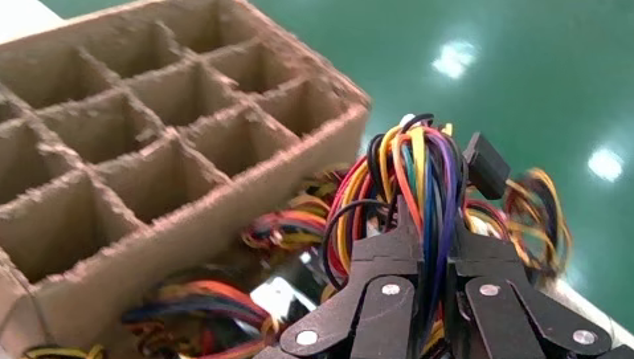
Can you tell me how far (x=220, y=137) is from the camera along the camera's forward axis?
636 mm

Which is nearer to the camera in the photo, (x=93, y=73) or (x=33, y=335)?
(x=33, y=335)

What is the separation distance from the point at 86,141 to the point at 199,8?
0.222 m

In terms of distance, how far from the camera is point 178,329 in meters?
0.492

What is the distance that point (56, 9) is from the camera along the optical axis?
0.986 meters

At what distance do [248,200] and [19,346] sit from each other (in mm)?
217

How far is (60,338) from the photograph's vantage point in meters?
0.461

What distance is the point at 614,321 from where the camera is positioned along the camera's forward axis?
67.5 cm

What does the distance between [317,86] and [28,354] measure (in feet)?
1.347

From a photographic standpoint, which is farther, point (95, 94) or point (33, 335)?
point (95, 94)

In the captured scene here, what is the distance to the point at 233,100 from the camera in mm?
655

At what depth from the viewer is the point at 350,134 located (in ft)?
2.127

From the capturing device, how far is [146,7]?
690 mm

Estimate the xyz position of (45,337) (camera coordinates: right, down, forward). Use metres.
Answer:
(-0.201, 0.119, 0.453)

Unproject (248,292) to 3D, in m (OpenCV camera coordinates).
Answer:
(-0.062, 0.104, 0.540)

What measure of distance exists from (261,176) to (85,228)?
167 millimetres

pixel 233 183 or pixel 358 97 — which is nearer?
pixel 233 183

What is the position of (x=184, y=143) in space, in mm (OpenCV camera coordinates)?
(-127, -34, 590)

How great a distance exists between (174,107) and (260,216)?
190 mm

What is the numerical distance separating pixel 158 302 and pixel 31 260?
13.9cm

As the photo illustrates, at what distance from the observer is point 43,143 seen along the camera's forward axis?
557 mm
